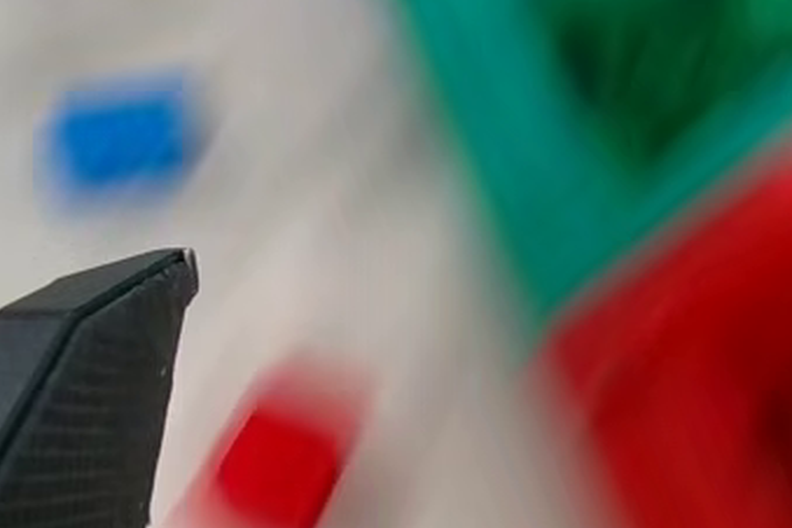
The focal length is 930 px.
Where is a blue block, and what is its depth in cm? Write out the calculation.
Pixel: (115, 134)
Edge pixels: (44, 142), (195, 129)
Apparent size = √((195 − 44)² + (142 − 129)²) = 152 px
Real size ≈ 3.7 cm
Distance from the camera = focal length × real size ÷ apparent size = 930 × 3.7 ÷ 152 = 22.6 cm
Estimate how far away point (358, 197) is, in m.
0.248
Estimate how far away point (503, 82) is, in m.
0.214
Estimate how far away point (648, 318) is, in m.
0.170
